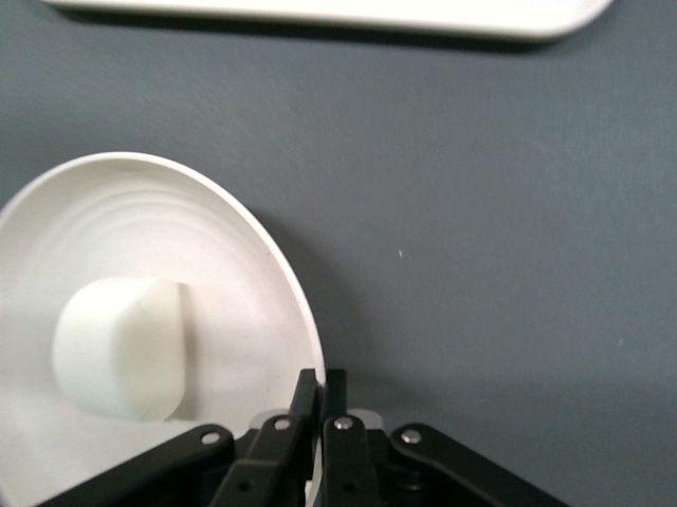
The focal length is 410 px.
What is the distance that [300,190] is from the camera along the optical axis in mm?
206

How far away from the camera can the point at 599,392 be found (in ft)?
0.62

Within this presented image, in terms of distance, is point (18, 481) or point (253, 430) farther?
point (18, 481)

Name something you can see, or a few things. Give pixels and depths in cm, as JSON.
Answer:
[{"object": "soft-looking bun", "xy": [123, 349], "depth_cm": 14.8}]

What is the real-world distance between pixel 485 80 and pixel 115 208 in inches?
7.03

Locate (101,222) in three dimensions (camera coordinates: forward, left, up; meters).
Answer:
(0.174, 0.103, 0.014)

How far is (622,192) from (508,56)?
0.276 feet

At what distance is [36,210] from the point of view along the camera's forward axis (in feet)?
0.55

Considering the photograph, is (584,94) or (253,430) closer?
(253,430)

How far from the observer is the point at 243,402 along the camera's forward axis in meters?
0.18

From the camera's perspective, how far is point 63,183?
6.38 inches

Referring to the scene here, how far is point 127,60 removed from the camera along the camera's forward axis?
0.22 m

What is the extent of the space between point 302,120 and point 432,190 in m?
0.07

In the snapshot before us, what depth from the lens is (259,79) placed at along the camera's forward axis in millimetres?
209

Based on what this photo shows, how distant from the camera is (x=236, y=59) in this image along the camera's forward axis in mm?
211

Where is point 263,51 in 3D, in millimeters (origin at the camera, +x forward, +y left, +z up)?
(209, 40, 105)

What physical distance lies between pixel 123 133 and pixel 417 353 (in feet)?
0.63

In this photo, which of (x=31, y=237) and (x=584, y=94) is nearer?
(x=31, y=237)
